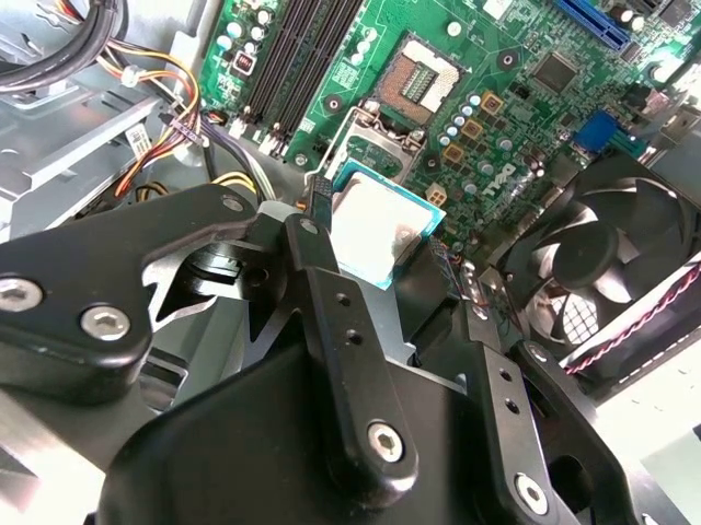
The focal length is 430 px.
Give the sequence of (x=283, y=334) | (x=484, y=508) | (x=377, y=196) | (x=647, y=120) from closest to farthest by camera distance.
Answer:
(x=484, y=508), (x=283, y=334), (x=377, y=196), (x=647, y=120)

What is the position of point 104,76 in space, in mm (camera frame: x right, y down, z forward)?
(-141, -107, 247)

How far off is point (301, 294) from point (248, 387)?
0.03 metres

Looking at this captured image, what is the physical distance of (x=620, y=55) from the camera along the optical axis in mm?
246

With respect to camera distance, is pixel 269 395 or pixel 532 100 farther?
pixel 532 100

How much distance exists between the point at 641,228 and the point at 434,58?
0.14m

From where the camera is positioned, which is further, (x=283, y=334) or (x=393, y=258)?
(x=393, y=258)

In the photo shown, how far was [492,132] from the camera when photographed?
276mm

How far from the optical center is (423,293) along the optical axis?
13.5 centimetres

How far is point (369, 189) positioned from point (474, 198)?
0.18m

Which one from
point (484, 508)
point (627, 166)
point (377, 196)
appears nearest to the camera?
point (484, 508)

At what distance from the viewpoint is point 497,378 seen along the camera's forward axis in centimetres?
9.3

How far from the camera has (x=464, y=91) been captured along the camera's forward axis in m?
0.26

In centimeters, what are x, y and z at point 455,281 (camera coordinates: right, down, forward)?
(3.2, 0.6, 13.1)

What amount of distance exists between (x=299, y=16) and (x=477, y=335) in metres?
0.21

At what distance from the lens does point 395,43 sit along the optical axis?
24.9 cm

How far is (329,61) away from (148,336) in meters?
0.23

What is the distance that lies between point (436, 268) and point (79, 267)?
96 mm

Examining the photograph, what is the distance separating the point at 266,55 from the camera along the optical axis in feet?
0.83

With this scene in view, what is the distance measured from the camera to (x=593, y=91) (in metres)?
0.26

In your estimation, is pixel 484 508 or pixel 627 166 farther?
pixel 627 166

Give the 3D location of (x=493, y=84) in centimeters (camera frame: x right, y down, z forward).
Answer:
(8.7, -10.6, 25.9)

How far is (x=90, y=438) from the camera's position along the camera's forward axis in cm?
6.0
